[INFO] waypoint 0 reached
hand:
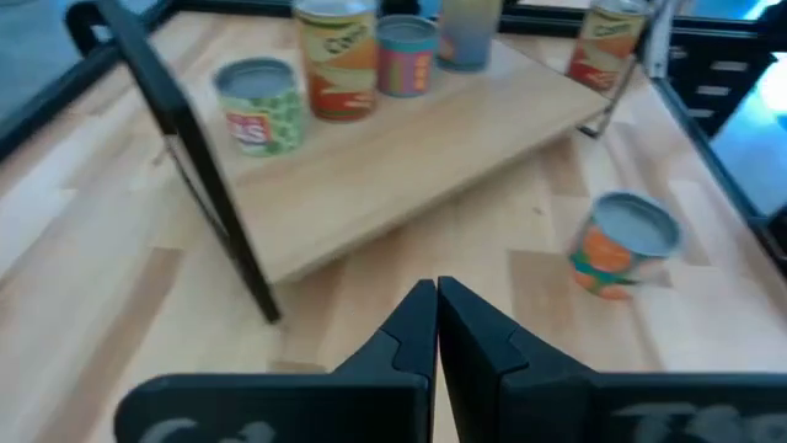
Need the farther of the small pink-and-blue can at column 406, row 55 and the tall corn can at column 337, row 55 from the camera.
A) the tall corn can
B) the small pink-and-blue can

B) the small pink-and-blue can

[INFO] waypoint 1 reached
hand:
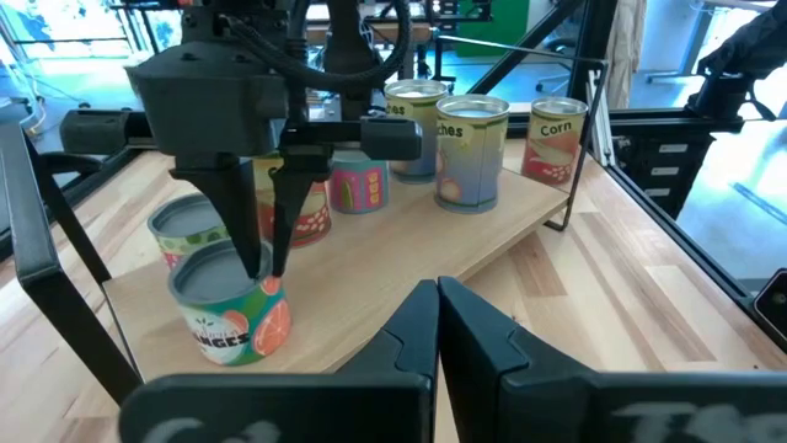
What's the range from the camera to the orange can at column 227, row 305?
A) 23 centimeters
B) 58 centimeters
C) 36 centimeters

A) 23 centimeters

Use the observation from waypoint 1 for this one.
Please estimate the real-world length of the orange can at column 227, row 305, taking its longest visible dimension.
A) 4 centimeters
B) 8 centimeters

B) 8 centimeters

